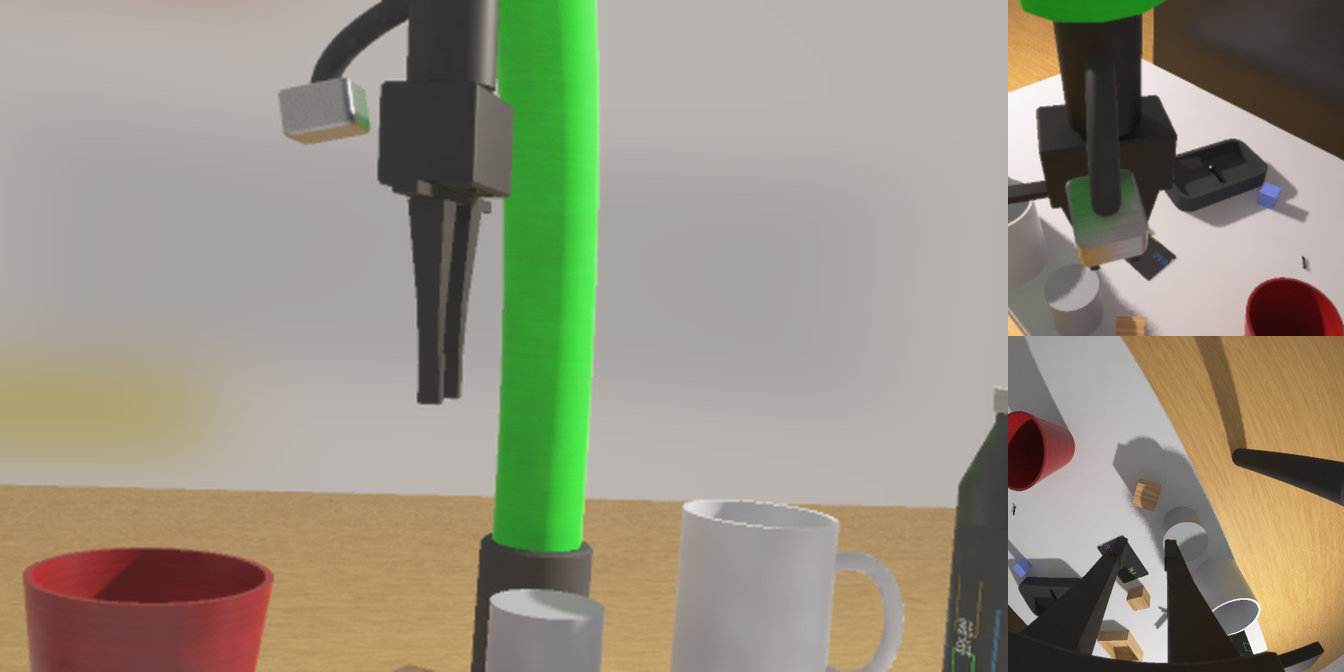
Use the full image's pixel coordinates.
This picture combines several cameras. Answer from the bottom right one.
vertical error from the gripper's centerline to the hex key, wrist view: 10.4 inches down
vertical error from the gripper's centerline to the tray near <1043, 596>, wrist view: 9.3 inches down
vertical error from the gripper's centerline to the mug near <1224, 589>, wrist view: 4.5 inches down
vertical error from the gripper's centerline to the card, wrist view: 5.0 inches down
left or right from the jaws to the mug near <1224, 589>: Right
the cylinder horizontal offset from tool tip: 1.6 inches to the right
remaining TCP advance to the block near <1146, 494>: 5.2 inches
